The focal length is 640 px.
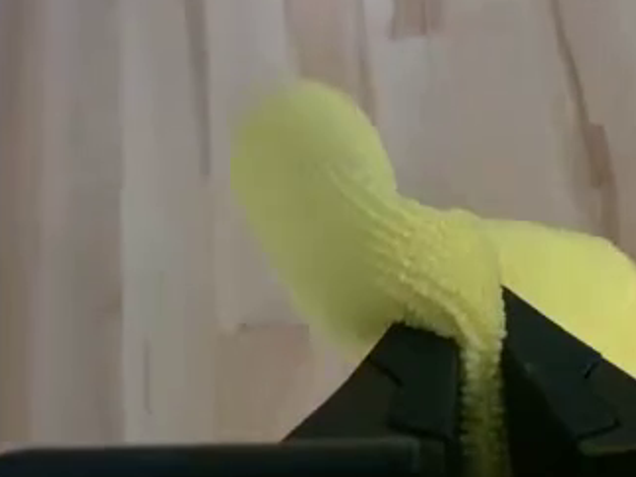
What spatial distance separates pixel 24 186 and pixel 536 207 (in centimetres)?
26.3

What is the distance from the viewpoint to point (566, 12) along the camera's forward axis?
315 mm

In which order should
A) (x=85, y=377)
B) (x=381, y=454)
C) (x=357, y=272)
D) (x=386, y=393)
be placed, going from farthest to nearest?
(x=85, y=377), (x=357, y=272), (x=386, y=393), (x=381, y=454)

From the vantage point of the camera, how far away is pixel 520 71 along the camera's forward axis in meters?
0.314

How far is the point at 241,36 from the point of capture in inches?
13.84

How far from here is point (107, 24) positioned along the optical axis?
37.1cm

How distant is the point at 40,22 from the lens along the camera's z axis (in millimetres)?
380

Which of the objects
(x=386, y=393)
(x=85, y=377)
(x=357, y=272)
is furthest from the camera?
(x=85, y=377)

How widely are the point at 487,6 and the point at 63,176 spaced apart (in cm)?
23.9

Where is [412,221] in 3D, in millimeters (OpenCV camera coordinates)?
(13, -2, 89)

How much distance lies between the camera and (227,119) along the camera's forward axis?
0.343 metres

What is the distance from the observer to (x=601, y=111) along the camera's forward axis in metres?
0.301

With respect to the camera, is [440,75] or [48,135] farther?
[48,135]

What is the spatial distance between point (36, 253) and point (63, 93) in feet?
0.287

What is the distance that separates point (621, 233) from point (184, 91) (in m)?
0.236

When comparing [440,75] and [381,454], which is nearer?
[381,454]

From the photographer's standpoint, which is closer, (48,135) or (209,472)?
(209,472)

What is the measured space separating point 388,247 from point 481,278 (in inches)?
0.53

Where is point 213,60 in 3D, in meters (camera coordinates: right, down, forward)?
(-0.055, -0.096, 0.352)

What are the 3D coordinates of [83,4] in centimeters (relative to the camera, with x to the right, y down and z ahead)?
(-13.1, -13.2, 37.6)

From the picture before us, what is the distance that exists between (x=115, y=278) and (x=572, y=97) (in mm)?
245

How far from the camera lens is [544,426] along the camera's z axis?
2.59 inches

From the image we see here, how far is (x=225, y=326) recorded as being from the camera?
12.59 inches
